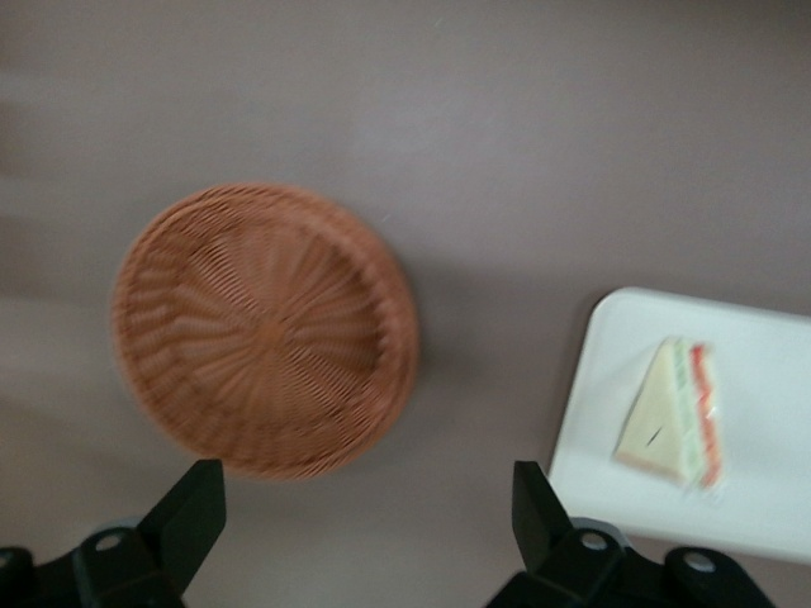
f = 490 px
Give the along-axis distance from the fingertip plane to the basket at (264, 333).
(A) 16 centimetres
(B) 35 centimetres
B
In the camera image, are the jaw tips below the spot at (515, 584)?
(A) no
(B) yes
A
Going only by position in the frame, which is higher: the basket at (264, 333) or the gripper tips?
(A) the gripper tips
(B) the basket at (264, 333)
B
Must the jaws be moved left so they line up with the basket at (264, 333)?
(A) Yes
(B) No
A
